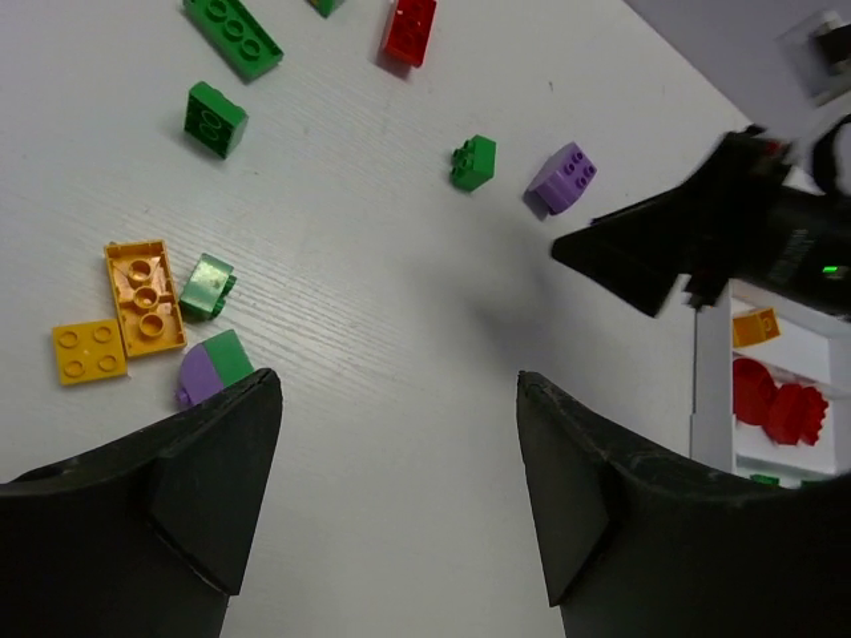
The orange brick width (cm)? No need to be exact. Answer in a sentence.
Side to side, the width of the orange brick is about 3 cm.
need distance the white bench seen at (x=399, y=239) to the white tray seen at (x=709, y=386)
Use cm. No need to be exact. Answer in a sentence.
The direct distance between the white bench and the white tray works out to 35 cm.
